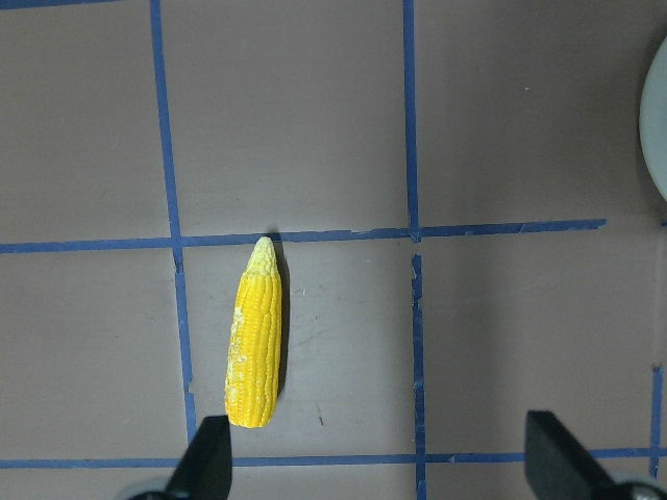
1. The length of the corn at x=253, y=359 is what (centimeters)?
17.9
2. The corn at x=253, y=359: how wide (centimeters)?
4.5
